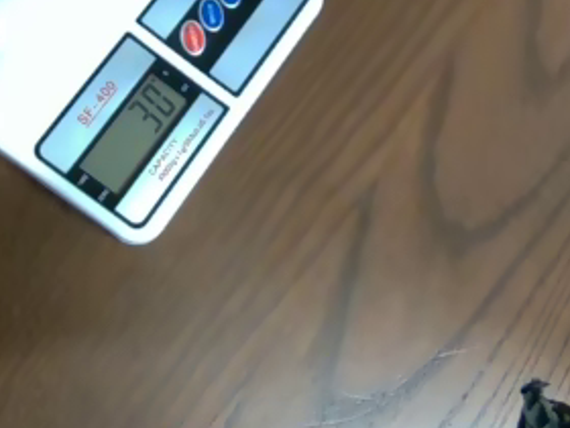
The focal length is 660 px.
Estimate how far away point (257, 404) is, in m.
0.278
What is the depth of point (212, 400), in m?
0.276
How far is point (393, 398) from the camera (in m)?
0.285
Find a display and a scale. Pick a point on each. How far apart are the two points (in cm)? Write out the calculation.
Display: at (155, 107), depth ~ 28.3 cm
Scale: at (102, 70), depth ~ 28.0 cm
Offset across the image ~ 2.7 cm
Depth offset = 28.3 - 28.0 = 0.3 cm
Straight-line distance = sqrt(offset across the image**2 + depth offset**2) = sqrt(2.7**2 + 0.3**2) = 2.7 cm
